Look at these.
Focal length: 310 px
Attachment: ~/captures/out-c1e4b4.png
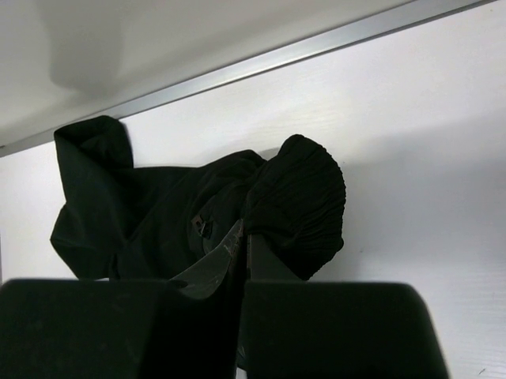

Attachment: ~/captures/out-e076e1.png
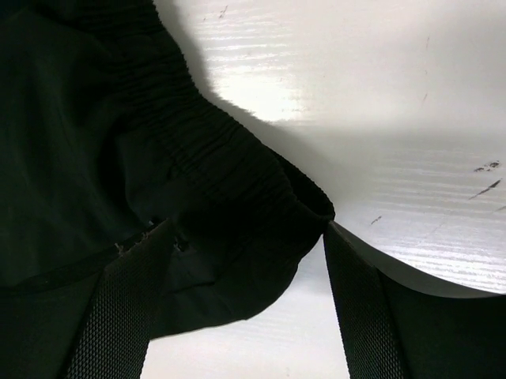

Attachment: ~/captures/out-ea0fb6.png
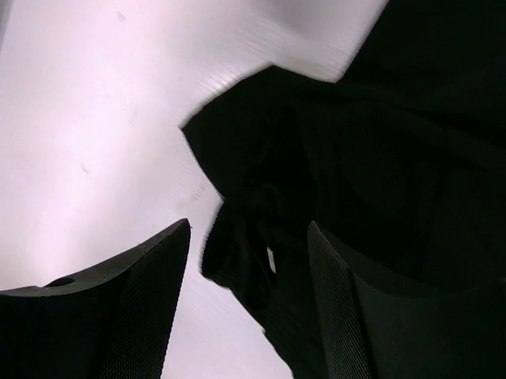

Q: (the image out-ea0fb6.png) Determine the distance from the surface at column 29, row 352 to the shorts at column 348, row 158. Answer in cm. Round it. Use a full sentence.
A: The distance from the surface at column 29, row 352 to the shorts at column 348, row 158 is 22 centimetres.
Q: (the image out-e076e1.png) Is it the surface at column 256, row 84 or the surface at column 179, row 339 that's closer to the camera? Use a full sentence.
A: Of the surface at column 256, row 84 and the surface at column 179, row 339, the camera is closer to the surface at column 256, row 84.
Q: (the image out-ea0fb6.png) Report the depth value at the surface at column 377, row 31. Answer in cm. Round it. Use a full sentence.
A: From the lens, the surface at column 377, row 31 is about 25 centimetres away.
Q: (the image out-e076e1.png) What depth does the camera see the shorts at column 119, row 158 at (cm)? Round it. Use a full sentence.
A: The distance between the camera and the shorts at column 119, row 158 comes out to 17 centimetres.
